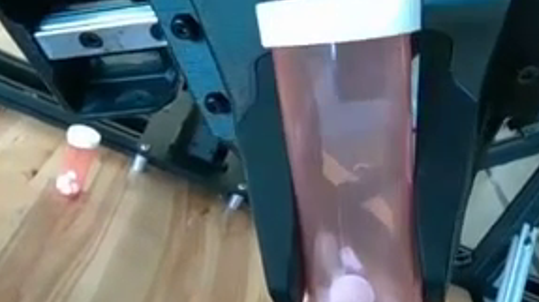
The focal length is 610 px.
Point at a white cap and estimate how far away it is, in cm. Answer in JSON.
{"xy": [372, 14], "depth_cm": 12.3}
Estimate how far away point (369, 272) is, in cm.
13.4
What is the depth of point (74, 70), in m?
0.173
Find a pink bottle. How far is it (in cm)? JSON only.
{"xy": [338, 32], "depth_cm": 12.2}
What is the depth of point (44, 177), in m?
0.542
